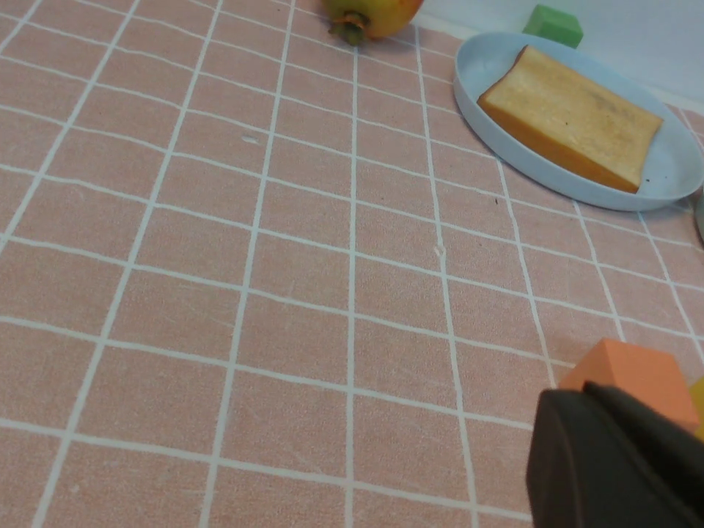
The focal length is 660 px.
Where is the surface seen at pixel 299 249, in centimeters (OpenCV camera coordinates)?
(-2.6, -0.7, 32.7)

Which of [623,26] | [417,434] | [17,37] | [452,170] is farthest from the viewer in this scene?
[623,26]

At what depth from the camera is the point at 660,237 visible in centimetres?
47.2

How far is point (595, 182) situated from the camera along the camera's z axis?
450 mm

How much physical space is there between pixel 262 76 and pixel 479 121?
0.147 m

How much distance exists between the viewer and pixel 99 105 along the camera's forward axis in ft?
1.124

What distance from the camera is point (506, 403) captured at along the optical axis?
0.311m

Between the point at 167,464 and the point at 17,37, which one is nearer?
the point at 167,464

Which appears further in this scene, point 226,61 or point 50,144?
point 226,61

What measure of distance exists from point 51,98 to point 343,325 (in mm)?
187

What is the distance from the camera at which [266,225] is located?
329mm

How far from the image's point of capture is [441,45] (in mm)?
576

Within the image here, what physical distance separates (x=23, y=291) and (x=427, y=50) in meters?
0.412

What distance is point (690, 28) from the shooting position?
0.558 m

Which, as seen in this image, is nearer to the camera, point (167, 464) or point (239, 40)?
point (167, 464)

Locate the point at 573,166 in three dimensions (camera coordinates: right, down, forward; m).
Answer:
(0.146, -0.065, 0.449)

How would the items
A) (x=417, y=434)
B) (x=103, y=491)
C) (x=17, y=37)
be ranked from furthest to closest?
(x=17, y=37), (x=417, y=434), (x=103, y=491)

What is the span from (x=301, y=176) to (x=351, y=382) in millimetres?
137

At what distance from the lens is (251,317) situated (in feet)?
0.928

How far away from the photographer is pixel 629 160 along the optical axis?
45.7cm

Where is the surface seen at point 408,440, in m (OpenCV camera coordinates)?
(0.023, 0.073, 0.273)

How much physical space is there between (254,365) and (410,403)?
0.071 m

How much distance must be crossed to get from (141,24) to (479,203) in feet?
0.789
